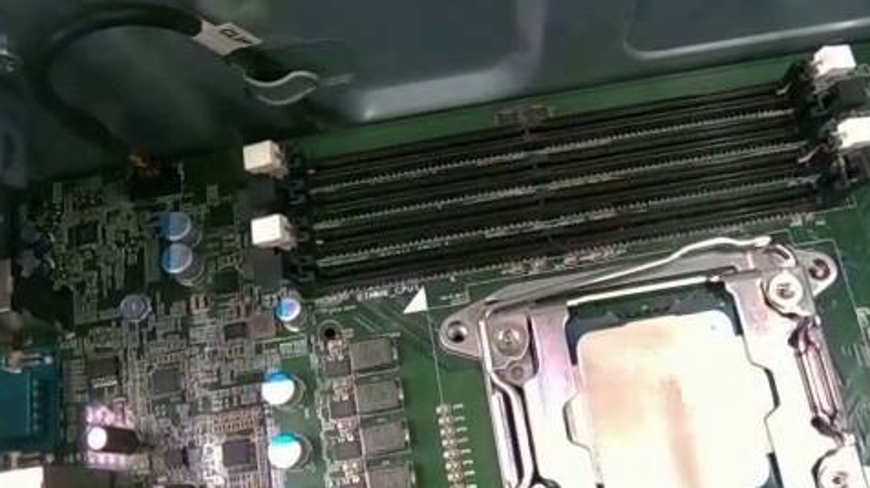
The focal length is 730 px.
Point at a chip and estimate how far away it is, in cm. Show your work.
Pixel: (381, 395)
Edges: (355, 399), (400, 394)
Size in the image = √((400 − 355)² + (399 − 394)²) = 45 px
Actual size ≈ 1.1 cm
Depth = focal length × actual size / size in the image = 730 × 1.1 / 45 = 17.8 cm
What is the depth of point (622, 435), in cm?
16.9
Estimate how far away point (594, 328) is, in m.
0.18
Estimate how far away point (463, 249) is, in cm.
18.8
